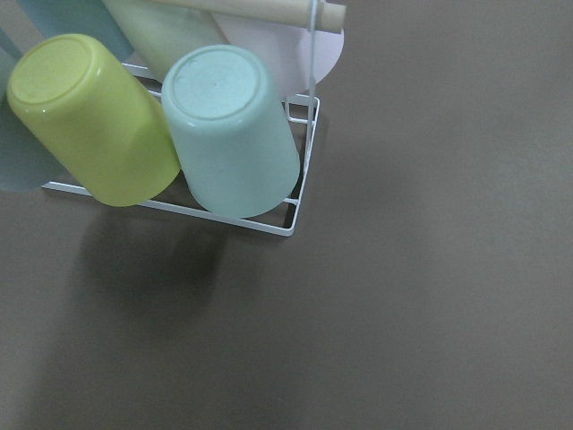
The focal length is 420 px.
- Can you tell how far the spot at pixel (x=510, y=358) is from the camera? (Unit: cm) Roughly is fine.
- Approx. 32 cm.
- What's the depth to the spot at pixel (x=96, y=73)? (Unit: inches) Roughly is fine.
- Approx. 8 in.
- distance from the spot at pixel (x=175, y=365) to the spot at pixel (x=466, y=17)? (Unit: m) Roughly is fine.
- Approx. 0.44 m.
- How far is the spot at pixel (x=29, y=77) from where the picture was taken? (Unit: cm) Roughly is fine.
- Approx. 21 cm.
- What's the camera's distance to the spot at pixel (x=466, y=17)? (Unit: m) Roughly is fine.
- Approx. 0.43 m.
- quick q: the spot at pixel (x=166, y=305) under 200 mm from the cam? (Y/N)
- N.
